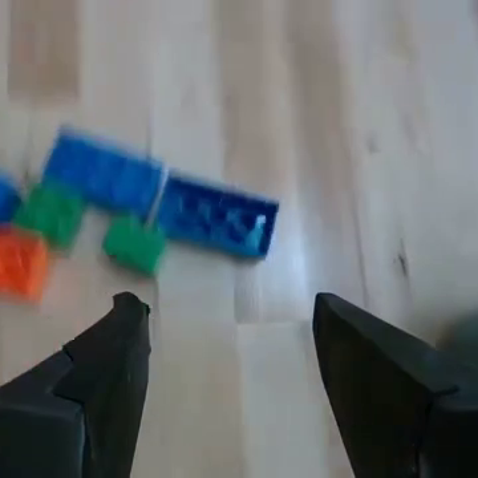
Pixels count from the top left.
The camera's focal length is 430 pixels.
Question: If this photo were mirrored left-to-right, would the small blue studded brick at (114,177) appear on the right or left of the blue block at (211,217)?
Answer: Right.

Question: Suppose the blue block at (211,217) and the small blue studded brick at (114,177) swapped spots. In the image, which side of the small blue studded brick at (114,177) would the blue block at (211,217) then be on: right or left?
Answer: Left.

